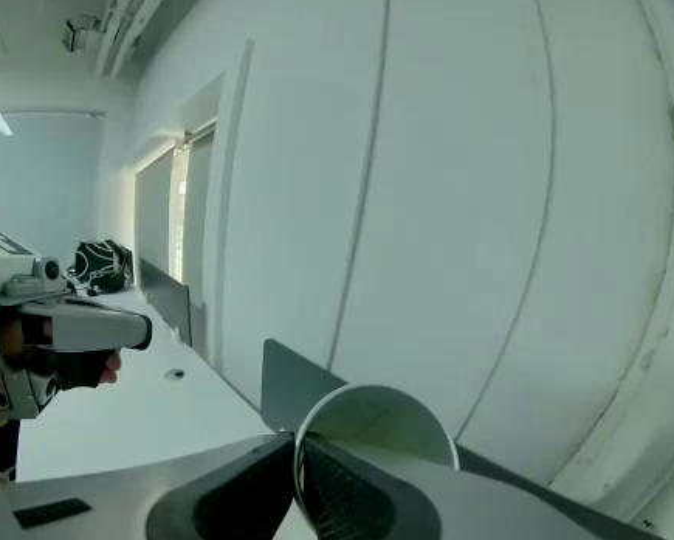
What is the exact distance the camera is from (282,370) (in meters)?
0.414

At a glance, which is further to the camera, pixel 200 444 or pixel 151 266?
pixel 151 266

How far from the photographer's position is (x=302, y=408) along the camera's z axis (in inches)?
15.21

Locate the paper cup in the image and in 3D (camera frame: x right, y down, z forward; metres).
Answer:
(395, 422), at (0.037, 0.085, 0.116)

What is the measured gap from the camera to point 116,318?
0.418ft

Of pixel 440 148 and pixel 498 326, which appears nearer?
pixel 498 326

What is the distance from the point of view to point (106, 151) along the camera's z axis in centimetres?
163.6

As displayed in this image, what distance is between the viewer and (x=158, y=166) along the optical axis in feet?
4.859

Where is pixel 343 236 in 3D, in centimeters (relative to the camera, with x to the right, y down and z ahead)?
(1.3, -6.8, 48.4)

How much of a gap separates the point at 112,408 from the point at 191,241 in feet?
3.433

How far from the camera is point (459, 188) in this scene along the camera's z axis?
1.209 feet

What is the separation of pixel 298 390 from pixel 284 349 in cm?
8.1

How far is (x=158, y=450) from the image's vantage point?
31.7 centimetres

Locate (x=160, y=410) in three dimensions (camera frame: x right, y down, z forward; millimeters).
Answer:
(-451, 346, 425)

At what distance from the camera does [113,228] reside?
183.1cm

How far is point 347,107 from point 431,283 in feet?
1.285

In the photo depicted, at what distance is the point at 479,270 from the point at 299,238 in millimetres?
371

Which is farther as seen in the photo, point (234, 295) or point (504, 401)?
point (234, 295)
